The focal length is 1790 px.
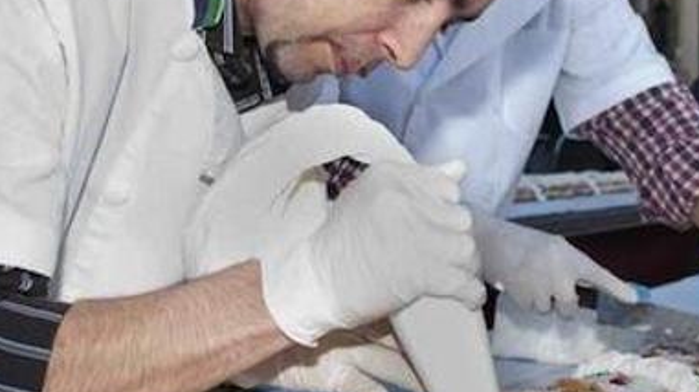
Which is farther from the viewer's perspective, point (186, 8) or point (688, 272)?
point (688, 272)

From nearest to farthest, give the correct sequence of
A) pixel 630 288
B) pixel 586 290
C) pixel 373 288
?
pixel 373 288
pixel 630 288
pixel 586 290

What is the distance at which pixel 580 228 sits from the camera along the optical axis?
17.7ft

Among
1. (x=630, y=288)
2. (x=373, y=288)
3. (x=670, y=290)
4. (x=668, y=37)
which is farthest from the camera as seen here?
(x=668, y=37)

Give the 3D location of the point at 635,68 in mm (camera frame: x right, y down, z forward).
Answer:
(511, -228, 3194)

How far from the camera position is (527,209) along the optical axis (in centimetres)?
539

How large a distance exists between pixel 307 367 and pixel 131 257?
277 mm

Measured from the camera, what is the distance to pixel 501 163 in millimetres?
3160

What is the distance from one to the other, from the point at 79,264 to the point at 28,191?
28 cm

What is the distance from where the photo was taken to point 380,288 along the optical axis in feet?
4.94

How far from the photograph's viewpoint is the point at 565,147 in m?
8.84

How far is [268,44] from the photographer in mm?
1679

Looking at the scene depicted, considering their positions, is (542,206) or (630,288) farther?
(542,206)

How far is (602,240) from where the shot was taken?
229 inches

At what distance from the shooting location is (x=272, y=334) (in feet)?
4.99

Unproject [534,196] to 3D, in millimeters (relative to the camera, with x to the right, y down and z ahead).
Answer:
(599, 3, 5779)

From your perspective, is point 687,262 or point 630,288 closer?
point 630,288

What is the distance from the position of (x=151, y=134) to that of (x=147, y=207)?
8 centimetres

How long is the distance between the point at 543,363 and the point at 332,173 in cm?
50

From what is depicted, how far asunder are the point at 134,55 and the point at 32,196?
27 cm

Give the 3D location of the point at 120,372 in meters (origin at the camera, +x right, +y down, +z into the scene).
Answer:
(-0.19, 0.15, 1.47)

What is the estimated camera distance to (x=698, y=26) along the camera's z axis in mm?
26748

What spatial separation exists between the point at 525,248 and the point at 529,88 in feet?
2.88
